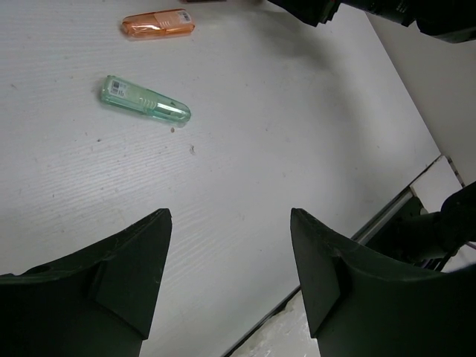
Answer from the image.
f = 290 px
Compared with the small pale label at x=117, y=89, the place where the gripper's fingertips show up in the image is lower.
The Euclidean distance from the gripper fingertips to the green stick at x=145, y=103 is 0.17 metres.
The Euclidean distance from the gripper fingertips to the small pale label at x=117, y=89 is 0.18 metres.
